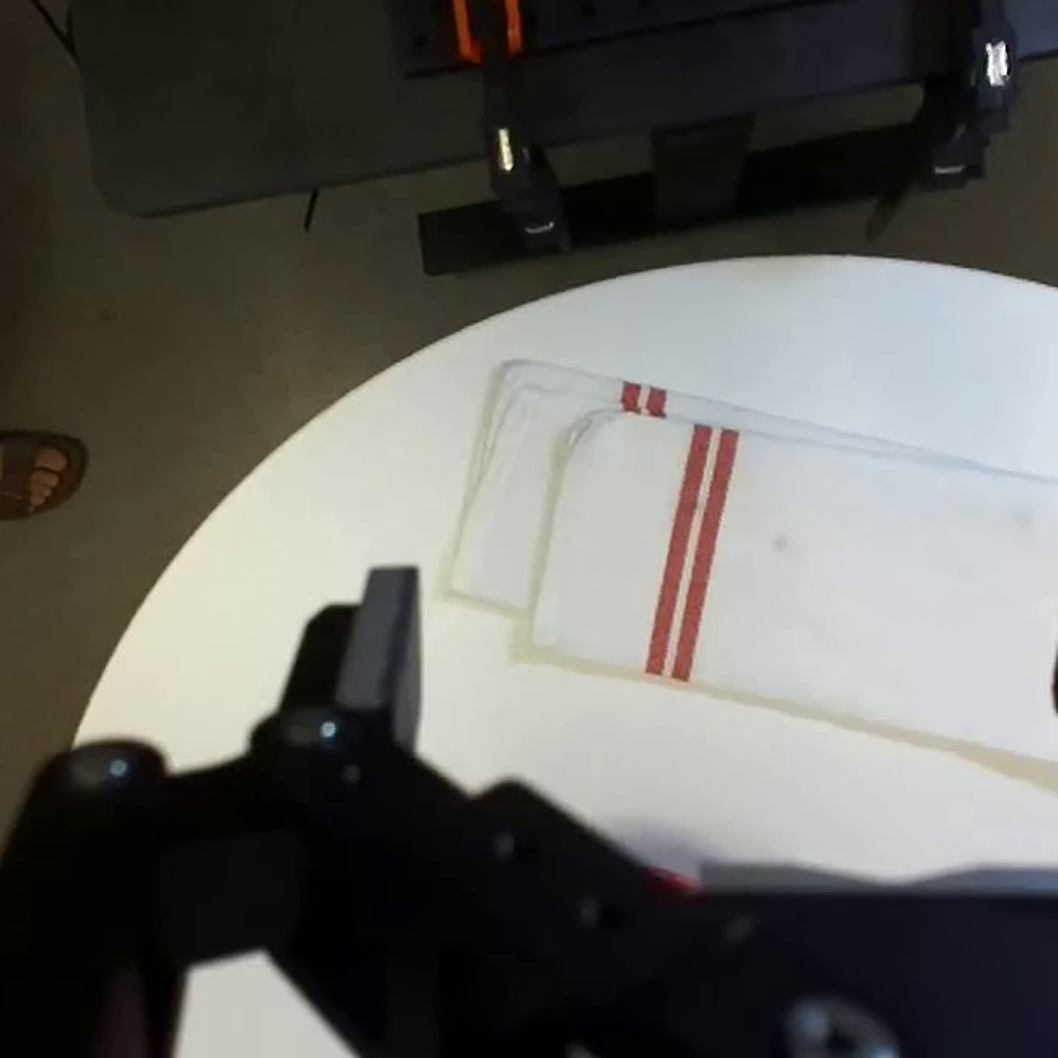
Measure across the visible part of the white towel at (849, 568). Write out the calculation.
True size ≈ 14.6 cm
Endpoints: (821, 715), (871, 453)
Size in the image = √((871 − 821)² + (715 − 453)²) = 267 px
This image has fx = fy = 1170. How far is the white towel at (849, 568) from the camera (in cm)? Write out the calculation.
Depth = focal length × true size / size in the image = 1170 × 14.6 / 267 = 64.0 cm
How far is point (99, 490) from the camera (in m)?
1.733
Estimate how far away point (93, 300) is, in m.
1.715
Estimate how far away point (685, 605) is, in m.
0.656
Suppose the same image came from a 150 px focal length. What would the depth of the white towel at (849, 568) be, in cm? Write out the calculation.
Depth = focal length × true size / size in the image = 150 × 14.6 / 267 = 8.2 cm
